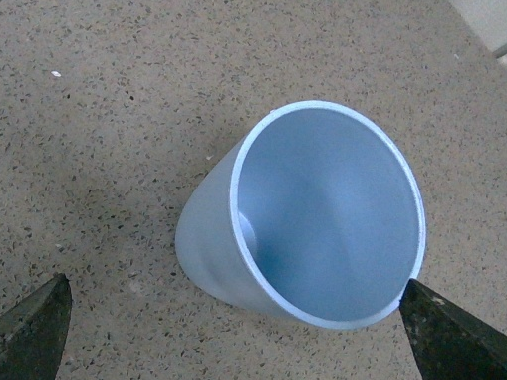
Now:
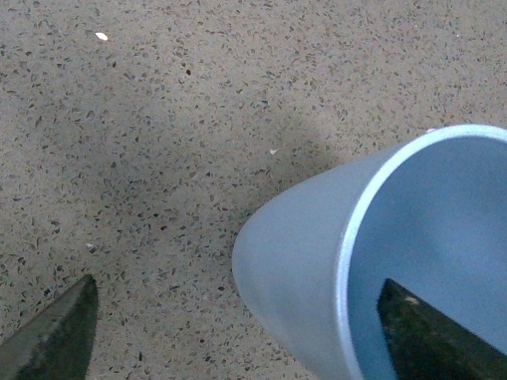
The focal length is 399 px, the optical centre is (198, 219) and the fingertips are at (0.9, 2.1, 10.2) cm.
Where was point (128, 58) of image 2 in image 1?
[80, 90]
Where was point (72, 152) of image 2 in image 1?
[37, 169]
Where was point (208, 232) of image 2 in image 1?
[159, 228]
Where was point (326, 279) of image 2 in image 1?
[230, 241]
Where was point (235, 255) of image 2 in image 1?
[176, 243]
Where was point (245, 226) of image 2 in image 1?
[180, 218]
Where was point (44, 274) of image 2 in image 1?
[20, 272]
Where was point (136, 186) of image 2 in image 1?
[94, 194]
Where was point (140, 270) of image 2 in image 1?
[103, 264]
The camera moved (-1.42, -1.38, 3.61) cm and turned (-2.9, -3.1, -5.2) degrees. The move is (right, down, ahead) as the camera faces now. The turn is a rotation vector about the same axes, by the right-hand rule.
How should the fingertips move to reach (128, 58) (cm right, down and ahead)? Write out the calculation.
In image 1: (80, 90)
Lens distortion: small
Corrected for the turn = (80, 90) rotated by (2.9, 3.1, 5.2) degrees = (114, 60)
Shift in x = 114 - 128 = -14 px
Pixels from centre = 114 - 198 = -84 px
Depth = (focal length * move right - pixels from centre * move ahead) / shift = (399 * (-1.42) - (-84) * 3.61) / (-14) = (-566.58 - (-303.24)) / (-14) = -263.34 / (-14) = 18.8 cm
Right of the camera = (x - centre x) * depth / focal length = (128 - 198) * 18.8 / 399 = -3.3 cm
Down from the camera = (y - centre y) * depth / focal length = (58 - 219) * 18.8 / 399 = -7.6 cm
From the fingertips = (right, down, depth) - fingertips = (-3.3, -7.6, 18.8) - (0.9, 2.1, 10.2) = (-4.2, -9.7, 8.6) cm
Is that point where the fingertips would close? no
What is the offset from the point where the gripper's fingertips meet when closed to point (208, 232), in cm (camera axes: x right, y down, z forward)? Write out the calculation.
In image 1: (159, 228)
Lens distortion: small
Corrected for the turn = (159, 228) rotated by (2.9, 3.1, 5.2) degrees = (181, 205)
Shift in x = 181 - 208 = -27 px
Pixels from centre = 181 - 198 = -17 px
Depth = (focal length * move right - pixels from centre * move ahead) / shift = (399 * (-1.42) - (-17) * 3.61) / (-27) = (-566.58 - (-61.37)) / (-27) = -505.21 / (-27) = 18.7 cm
Right of the camera = (x - centre x) * depth / focal length = (208 - 198) * 18.7 / 399 = 0.5 cm
Down from the camera = (y - centre y) * depth / focal length = (232 - 219) * 18.7 / 399 = 0.6 cm
From the fingertips = (right, down, depth) - fingertips = (0.5, 0.6, 18.7) - (0.9, 2.1, 10.2) = (-0.4, -1.5, 8.5) cm
Is that point where the fingertips would close? no
